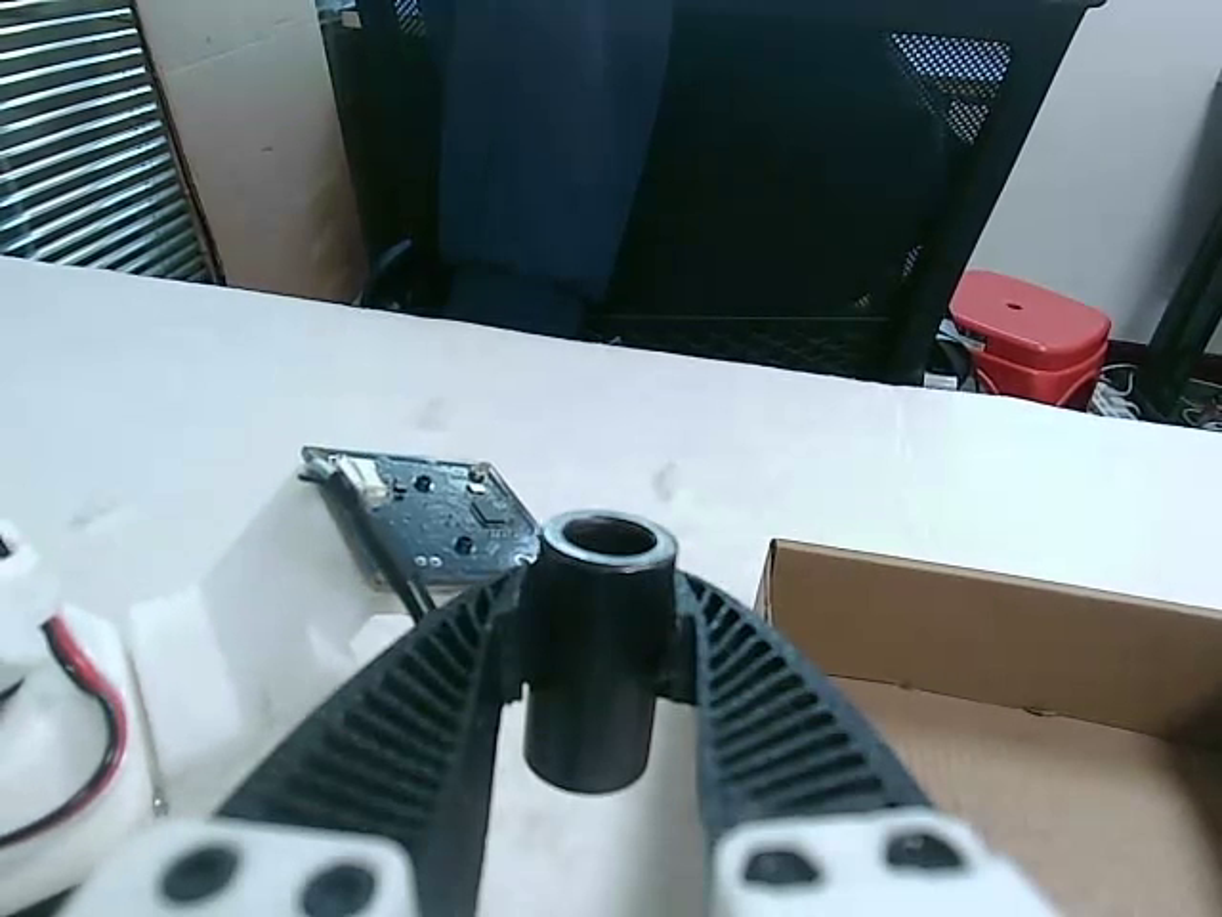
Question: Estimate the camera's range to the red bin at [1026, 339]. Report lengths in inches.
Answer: 71.3 inches

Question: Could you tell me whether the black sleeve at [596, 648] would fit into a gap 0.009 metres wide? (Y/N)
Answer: N

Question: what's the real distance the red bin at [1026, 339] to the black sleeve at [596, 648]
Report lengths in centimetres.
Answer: 190.9 centimetres

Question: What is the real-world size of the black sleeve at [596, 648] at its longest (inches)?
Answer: 1.6 inches

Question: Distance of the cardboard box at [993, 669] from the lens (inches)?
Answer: 11.6 inches

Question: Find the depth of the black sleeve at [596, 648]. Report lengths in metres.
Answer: 0.118 metres

